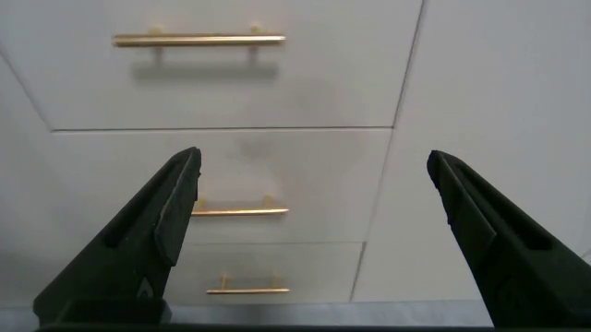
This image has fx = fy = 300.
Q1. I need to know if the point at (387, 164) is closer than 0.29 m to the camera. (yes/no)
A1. no

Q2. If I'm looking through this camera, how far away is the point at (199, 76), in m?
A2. The depth is 0.305 m.

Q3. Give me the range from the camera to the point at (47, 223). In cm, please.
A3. Approximately 45.3 cm.

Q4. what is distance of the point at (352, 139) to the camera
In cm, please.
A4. Estimated at 36.9 cm.

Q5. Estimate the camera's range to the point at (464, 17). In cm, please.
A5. The point at (464, 17) sits about 27.9 cm away.

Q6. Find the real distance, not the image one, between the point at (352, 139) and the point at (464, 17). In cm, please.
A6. It's about 16.6 cm.

